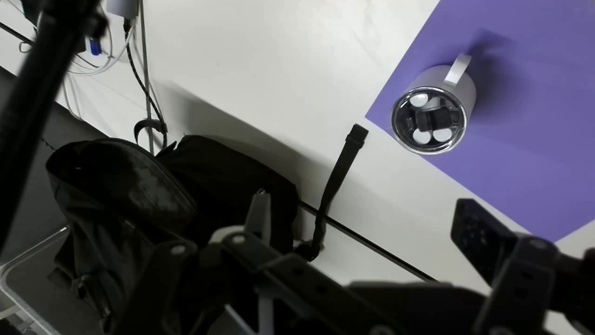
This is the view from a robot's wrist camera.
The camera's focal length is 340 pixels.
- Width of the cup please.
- I'd say 76 mm.
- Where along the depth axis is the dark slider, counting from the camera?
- 395 mm from the camera.
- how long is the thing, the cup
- close to 115 mm
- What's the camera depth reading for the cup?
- Roughly 377 mm from the viewpoint.
